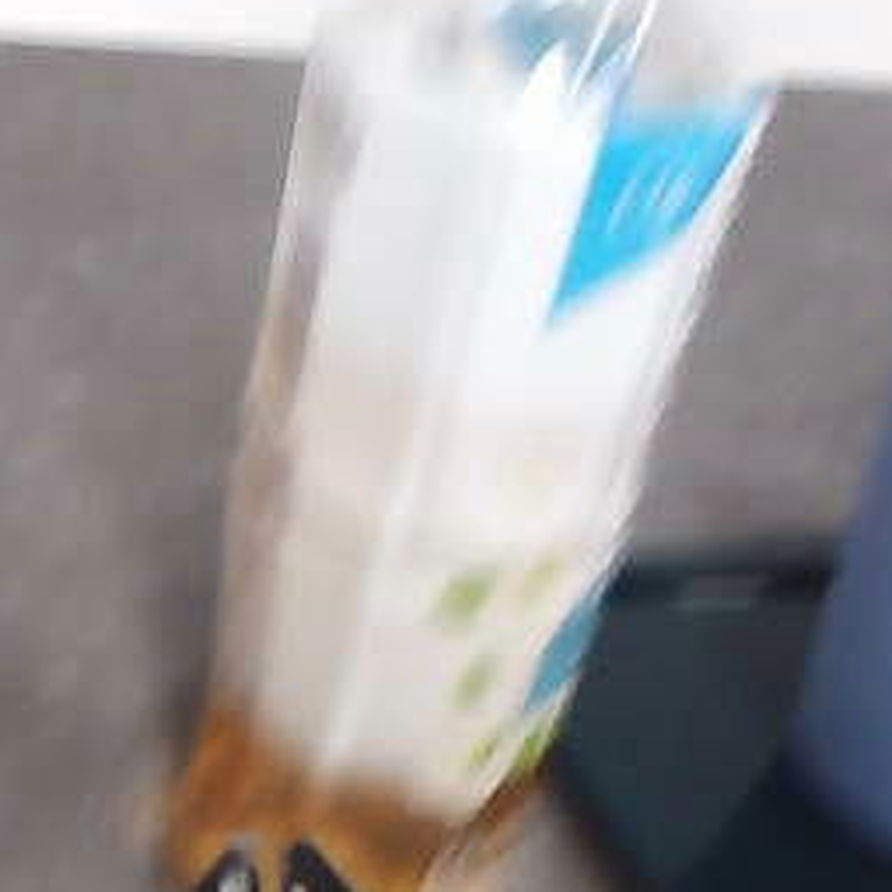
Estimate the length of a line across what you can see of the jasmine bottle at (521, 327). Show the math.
Real size ≈ 6.1 cm
Edge pixels: (275, 244), (673, 379)
Apparent size = √((673 - 275)² + (379 - 244)²) = 420 px
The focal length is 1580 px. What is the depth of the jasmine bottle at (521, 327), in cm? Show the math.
Distance from the camera = focal length · real size / apparent size = 1580 · 6.1 / 420 = 22.9 cm
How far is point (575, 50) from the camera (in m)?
0.203
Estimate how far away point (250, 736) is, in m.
0.269
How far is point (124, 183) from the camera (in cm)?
59.7
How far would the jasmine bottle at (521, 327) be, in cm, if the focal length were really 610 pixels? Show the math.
Distance from the camera = focal length · real size / apparent size = 610 · 6.1 / 420 = 8.9 cm
